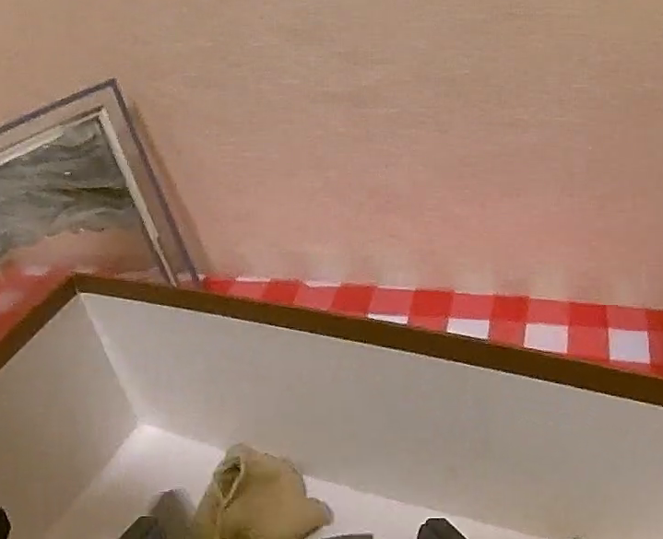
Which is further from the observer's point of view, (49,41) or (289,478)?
(49,41)

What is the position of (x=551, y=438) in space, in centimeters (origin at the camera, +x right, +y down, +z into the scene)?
(8.9, 6.5, 26.1)

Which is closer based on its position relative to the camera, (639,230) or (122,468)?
(122,468)

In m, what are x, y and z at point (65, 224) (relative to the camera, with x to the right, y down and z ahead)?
(-0.178, -0.034, 0.443)

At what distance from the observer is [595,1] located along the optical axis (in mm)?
348

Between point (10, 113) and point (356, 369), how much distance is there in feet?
1.32

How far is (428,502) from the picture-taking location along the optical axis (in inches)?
12.64

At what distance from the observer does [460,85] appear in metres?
0.40

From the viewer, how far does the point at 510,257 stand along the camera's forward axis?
45.4 cm

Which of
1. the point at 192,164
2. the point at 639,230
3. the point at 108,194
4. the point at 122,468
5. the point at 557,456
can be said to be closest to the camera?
the point at 557,456

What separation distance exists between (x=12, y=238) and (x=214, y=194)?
15.1cm

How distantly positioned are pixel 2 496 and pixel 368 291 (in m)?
0.28

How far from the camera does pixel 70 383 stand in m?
0.35

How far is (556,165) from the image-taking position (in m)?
0.41

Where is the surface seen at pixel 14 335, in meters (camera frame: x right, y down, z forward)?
(-0.157, 0.030, 0.316)

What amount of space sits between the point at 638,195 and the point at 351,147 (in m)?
0.19

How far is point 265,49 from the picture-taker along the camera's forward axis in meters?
0.43

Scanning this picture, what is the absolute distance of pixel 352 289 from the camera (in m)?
0.50

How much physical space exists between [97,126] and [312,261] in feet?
0.60

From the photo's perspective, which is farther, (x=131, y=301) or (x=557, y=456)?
(x=131, y=301)

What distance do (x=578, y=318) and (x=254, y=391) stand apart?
0.740 ft

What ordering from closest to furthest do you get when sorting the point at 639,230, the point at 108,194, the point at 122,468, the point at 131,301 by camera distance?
the point at 131,301 < the point at 122,468 < the point at 639,230 < the point at 108,194

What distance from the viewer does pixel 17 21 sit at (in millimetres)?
468
